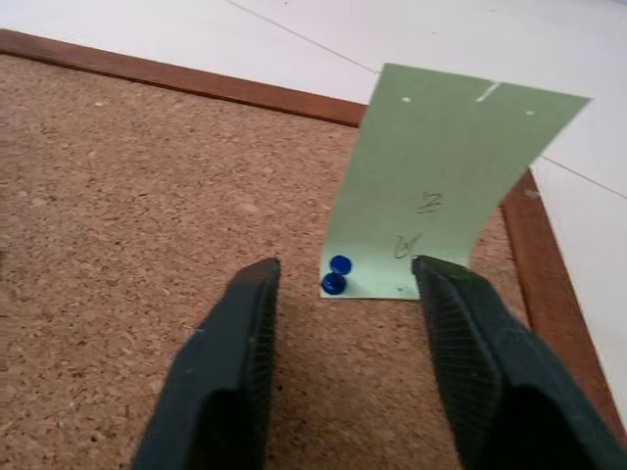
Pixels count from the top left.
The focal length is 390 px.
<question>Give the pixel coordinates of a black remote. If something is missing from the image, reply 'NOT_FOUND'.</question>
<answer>NOT_FOUND</answer>
<question>Say the depth of the green note at (446,187). Roughly is fine. If something is missing from the image, reply 'NOT_FOUND'.</question>
<answer>The depth is 10 cm.</answer>
<question>How far is the point at (289,208) from where the picture was taken? Roughly is fine.</question>
<answer>About 13 cm from the camera.</answer>
